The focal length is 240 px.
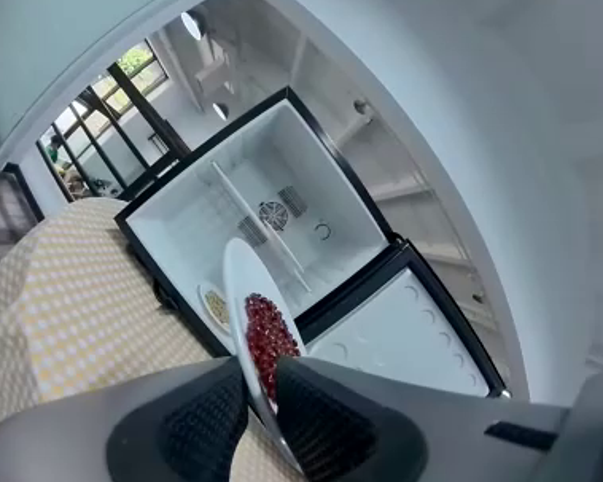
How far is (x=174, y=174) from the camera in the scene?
416 millimetres

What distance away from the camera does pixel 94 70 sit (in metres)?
0.859

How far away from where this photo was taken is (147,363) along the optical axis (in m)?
0.295

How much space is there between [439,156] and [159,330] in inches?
66.99

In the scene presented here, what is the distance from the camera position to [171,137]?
110.9 cm

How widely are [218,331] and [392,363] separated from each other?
1.171 feet

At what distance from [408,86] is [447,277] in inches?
136.38

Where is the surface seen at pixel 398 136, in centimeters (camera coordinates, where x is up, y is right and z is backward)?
(70.0, 67.4, -153.8)

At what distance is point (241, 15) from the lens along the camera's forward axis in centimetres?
297.6

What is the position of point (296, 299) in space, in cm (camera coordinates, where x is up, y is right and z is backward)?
(-13.3, -0.9, -53.9)

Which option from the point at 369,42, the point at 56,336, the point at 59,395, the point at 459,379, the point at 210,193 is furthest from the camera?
the point at 369,42

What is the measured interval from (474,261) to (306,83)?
3.553m

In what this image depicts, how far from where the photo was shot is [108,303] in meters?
0.299

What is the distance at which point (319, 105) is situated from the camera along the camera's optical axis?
12.403 ft

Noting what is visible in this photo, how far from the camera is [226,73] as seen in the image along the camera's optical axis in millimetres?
3789

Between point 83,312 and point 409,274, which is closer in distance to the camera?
point 83,312

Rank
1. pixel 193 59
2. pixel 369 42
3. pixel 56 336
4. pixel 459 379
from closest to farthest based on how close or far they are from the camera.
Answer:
pixel 56 336 < pixel 459 379 < pixel 369 42 < pixel 193 59

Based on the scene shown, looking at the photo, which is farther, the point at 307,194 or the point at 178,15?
the point at 178,15

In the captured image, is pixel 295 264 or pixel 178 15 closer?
pixel 295 264

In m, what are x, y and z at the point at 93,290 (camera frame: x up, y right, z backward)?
(-0.080, -0.314, -0.280)

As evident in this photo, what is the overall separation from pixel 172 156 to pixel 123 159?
10.387 feet

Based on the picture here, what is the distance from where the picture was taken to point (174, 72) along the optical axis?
346.9 centimetres

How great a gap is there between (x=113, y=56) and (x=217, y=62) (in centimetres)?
345.3
